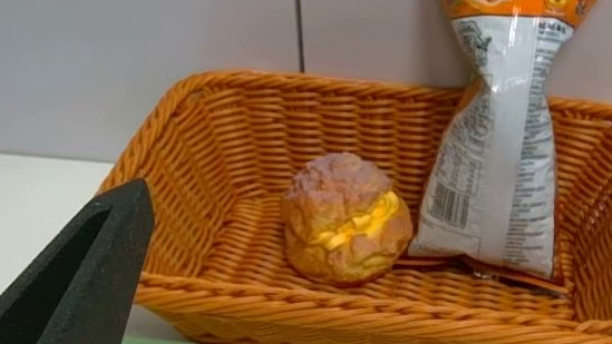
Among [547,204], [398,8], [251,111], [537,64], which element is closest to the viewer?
[537,64]

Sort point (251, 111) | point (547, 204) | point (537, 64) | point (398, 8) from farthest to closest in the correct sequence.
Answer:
point (251, 111), point (398, 8), point (547, 204), point (537, 64)

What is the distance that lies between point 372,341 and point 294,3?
0.695 ft

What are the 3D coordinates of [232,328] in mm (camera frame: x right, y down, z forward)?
(-38, 83, 379)

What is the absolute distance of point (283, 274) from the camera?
0.436 m

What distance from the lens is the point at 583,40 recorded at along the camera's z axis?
422 mm

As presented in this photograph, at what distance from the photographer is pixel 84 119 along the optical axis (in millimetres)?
541

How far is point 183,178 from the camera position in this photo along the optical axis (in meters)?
0.450

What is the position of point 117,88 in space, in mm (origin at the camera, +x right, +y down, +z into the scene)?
(-128, -56, 516)

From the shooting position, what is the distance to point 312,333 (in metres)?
0.352

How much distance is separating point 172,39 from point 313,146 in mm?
113

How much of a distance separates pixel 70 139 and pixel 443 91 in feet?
0.918

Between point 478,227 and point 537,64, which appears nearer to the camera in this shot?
point 537,64

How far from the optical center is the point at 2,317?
0.273 ft

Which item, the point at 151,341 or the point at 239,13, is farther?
the point at 239,13

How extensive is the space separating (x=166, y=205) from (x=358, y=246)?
0.114 meters

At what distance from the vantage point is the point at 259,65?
479 millimetres

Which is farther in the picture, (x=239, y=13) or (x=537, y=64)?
(x=239, y=13)

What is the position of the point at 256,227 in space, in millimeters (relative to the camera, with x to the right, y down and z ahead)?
(-31, 37, 473)

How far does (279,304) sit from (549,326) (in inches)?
4.62

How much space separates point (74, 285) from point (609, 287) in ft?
1.145

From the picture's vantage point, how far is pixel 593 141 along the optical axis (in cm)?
43.3

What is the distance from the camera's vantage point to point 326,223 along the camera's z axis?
1.333 feet
